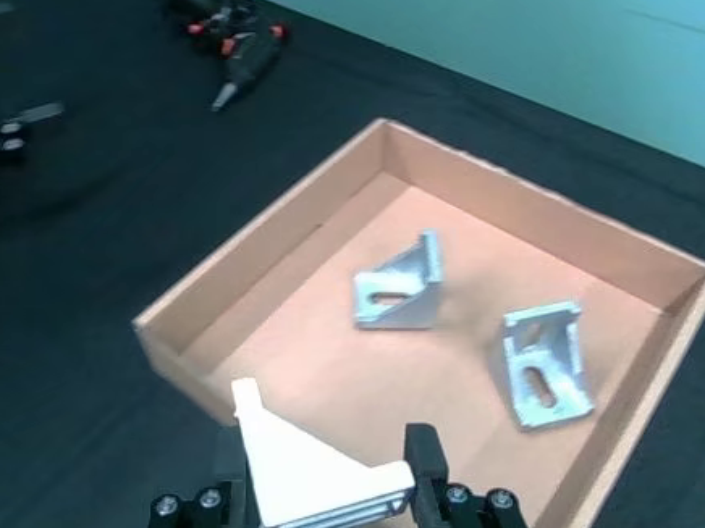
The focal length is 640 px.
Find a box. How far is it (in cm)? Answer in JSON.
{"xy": [261, 312], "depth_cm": 34.6}
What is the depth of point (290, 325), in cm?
33.9
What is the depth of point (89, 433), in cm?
30.4
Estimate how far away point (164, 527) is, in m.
0.130
